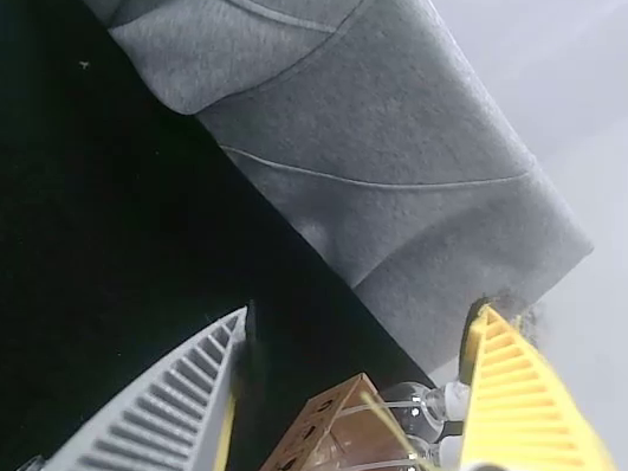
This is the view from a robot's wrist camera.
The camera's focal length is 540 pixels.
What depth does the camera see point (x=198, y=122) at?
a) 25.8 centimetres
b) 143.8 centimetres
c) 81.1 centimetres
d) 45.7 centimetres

d

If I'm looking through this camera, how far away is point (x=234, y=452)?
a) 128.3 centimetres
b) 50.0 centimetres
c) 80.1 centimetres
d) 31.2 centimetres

d

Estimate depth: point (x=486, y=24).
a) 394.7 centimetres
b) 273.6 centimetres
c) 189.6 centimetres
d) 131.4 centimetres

d

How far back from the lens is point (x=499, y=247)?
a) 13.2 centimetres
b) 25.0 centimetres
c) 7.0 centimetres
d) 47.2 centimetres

d

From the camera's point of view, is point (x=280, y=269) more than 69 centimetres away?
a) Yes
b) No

b

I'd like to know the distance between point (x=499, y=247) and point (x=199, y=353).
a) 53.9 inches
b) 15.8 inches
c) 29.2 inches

b

